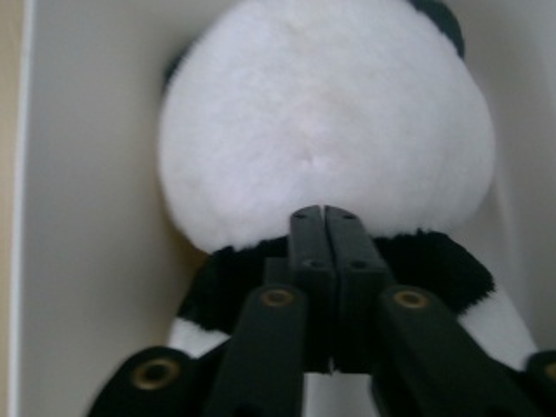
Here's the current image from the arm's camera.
The image puts pixel (317, 96) at a depth of 10.7 centimeters.
Looking through the camera, pixel (555, 75) is about 22.0 centimeters away.
The distance between the lens and pixel (325, 108) is 10.6 centimeters.
Relative to the camera, pixel (362, 306) sits at a depth of 7.6 centimeters.
By my estimate, pixel (536, 105) is 22.1 centimeters from the camera.
In camera coordinates, pixel (343, 110) has a depth of 10.6 centimeters.
The direct distance between pixel (536, 105) and pixel (362, 306) works out to 21.5 centimeters.
The scene depth at pixel (362, 277) is 7.4 centimeters.
